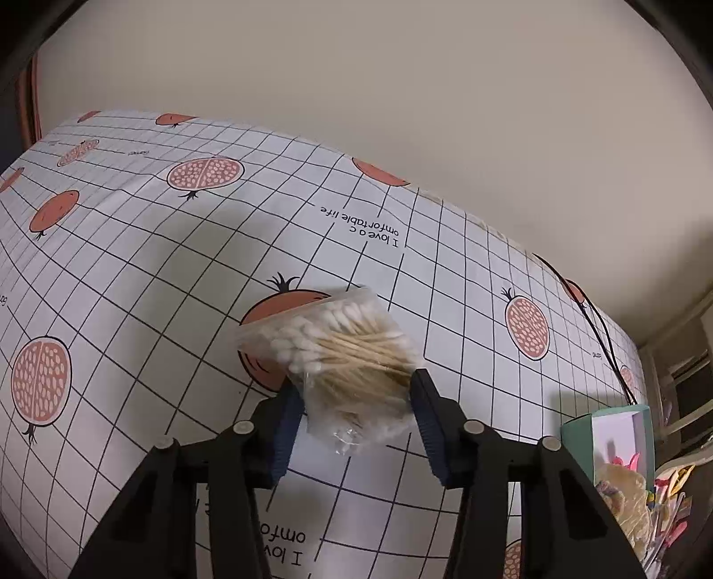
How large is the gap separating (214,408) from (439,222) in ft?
0.782

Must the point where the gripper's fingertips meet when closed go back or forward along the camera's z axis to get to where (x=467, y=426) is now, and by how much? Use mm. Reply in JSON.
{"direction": "back", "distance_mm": 57}

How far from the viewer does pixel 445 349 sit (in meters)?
0.169

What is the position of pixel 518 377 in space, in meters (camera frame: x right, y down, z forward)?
(0.122, 0.053, 0.176)

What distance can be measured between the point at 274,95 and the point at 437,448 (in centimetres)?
37.9

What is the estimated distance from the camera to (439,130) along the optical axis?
252 millimetres

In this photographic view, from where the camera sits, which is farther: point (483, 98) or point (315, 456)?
point (483, 98)

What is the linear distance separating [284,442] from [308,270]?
11.4 cm

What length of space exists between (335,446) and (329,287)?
0.309 feet

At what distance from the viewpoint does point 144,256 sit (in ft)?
0.455

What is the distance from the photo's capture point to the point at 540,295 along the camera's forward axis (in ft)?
0.797

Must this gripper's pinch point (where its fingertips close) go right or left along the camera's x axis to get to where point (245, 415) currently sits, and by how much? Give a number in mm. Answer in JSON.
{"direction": "left", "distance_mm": 52}

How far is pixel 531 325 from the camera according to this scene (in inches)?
8.31

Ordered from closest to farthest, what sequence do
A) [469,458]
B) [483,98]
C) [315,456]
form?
[469,458], [315,456], [483,98]

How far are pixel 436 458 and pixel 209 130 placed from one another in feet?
1.169

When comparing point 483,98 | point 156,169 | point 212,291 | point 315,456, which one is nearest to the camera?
point 315,456

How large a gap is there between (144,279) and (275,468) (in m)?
0.140

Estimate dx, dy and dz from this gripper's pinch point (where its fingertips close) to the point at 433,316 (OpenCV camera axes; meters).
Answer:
(0.054, -0.028, 0.051)

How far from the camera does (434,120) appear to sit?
246 millimetres

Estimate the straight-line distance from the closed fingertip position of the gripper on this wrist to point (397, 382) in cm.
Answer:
2.7

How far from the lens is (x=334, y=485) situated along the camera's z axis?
0.109 metres

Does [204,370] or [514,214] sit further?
[514,214]

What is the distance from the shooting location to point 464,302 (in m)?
0.198

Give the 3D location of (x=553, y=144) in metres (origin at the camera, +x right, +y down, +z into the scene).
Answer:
(0.227, -0.186, 0.210)

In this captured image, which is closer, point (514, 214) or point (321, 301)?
point (321, 301)

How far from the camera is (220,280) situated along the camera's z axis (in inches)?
5.83

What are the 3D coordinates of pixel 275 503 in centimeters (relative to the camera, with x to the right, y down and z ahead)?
(-3.6, 8.9, 9.6)
